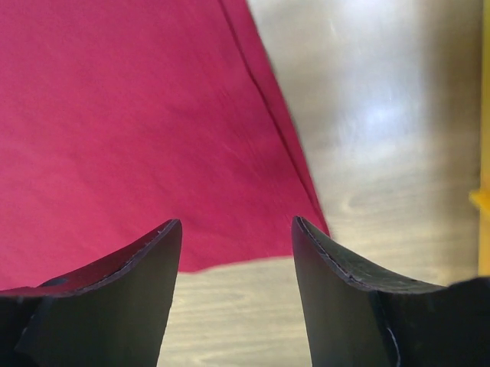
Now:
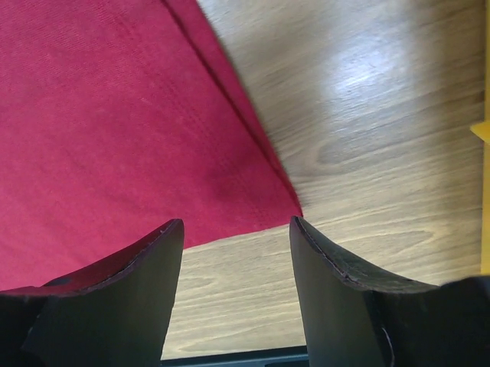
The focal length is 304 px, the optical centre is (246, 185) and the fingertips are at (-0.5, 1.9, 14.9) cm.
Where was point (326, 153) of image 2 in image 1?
[356, 202]
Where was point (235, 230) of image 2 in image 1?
[273, 253]
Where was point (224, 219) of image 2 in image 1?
[267, 242]
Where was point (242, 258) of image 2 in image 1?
[273, 278]
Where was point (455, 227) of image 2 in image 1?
[456, 273]
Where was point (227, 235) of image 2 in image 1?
[266, 258]
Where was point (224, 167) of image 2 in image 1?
[275, 200]
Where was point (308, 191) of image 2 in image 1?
[339, 230]
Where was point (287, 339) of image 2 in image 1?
[300, 361]
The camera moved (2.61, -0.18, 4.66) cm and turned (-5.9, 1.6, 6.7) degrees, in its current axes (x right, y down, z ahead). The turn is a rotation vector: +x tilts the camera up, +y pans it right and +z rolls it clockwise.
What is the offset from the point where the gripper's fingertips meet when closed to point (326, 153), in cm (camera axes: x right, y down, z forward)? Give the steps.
In image 1: (356, 202)
Lens distortion: small
With the camera's turn undone = (356, 202) rotated by (5.9, -1.6, -6.7) degrees = (346, 158)
Disparity in x = 346 - 326 = 20 px
Pixels from centre = 346 - 246 = 100 px
Depth = (focal length · move right - pixels from centre · move ahead) / disparity = (304 · 2.61 - 100 · 4.66) / 20 = (793.44 - 466) / 20 = 327.44 / 20 = 16.4 cm
Right of the camera = (x - centre x) · depth / focal length = (326 - 246) · 16.4 / 304 = 4.3 cm
Down from the camera = (y - centre y) · depth / focal length = (153 - 185) · 16.4 / 304 = -1.7 cm
Offset = (right, down, depth) - fingertips = (4.3, -1.7, 16.4) - (-0.5, 1.9, 14.9) = (4.8, -3.6, 1.5) cm
Is that point where the fingertips would close? no
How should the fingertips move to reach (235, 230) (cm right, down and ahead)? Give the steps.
In image 1: (273, 253)
Lens distortion: small
With the camera's turn undone = (273, 253) rotated by (5.9, -1.6, -6.7) degrees = (270, 218)
Disparity in x = 270 - 235 = 35 px
Pixels from centre = 270 - 246 = 24 px
Depth = (focal length · move right - pixels from centre · move ahead) / disparity = (304 · 2.61 - 24 · 4.66) / 35 = (793.44 - 111.84) / 35 = 681.6 / 35 = 19.5 cm
Right of the camera = (x - centre x) · depth / focal length = (235 - 246) · 19.5 / 304 = -0.7 cm
Down from the camera = (y - centre y) · depth / focal length = (230 - 185) · 19.5 / 304 = 2.9 cm
Offset = (right, down, depth) - fingertips = (-0.7, 2.9, 19.5) - (-0.5, 1.9, 14.9) = (-0.2, 1.0, 4.6) cm
Is that point where the fingertips would close? no
